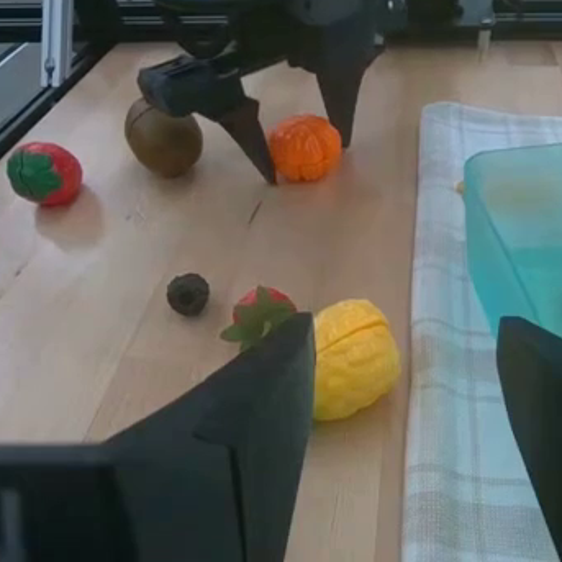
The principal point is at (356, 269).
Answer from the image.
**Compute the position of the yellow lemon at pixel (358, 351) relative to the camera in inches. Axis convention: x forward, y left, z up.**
(9.1, -0.1, -1.5)

